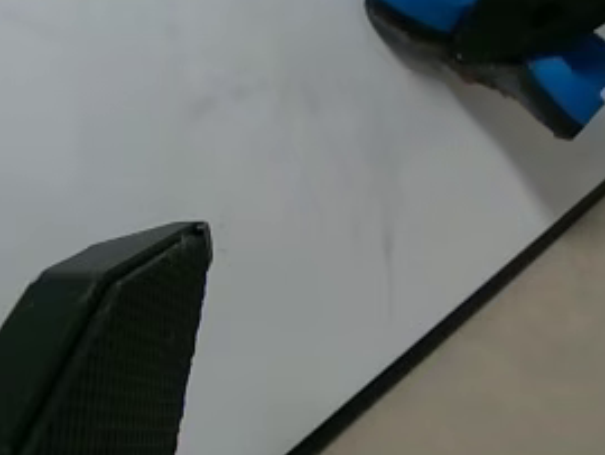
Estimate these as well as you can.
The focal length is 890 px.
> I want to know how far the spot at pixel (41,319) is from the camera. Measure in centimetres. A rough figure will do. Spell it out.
Eight centimetres.
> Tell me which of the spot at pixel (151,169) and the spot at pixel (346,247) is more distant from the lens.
The spot at pixel (346,247).
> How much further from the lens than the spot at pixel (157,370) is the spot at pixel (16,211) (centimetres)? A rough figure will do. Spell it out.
Seven centimetres.
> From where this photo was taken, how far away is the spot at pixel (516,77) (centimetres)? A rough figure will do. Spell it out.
Twenty-one centimetres.
